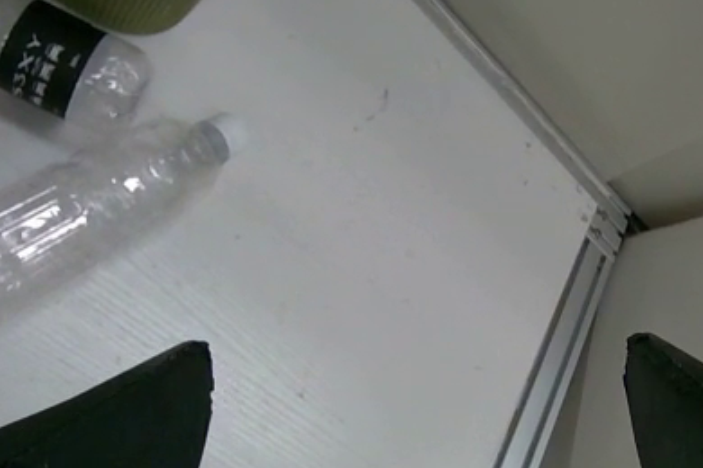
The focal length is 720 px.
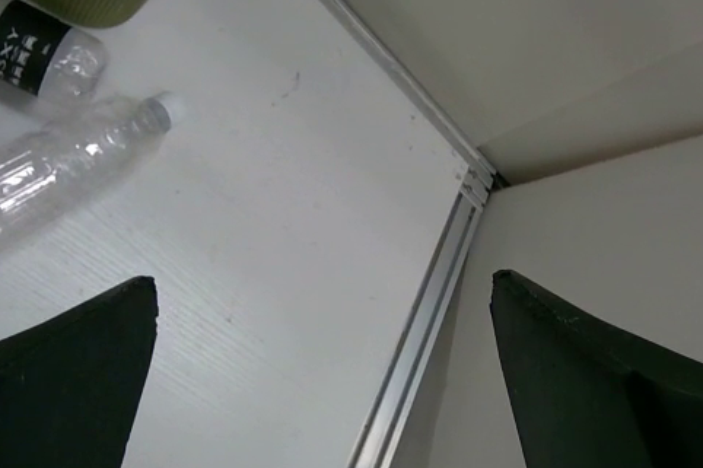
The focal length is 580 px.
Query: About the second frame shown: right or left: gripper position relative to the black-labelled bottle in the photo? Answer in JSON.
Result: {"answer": "right"}
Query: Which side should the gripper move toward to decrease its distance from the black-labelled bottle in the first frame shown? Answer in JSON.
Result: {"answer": "left"}
